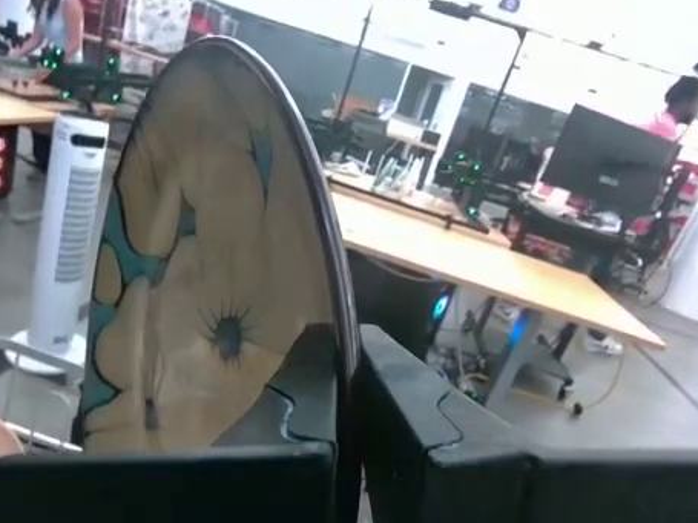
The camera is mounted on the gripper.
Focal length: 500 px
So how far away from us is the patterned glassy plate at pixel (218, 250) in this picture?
0.16m.
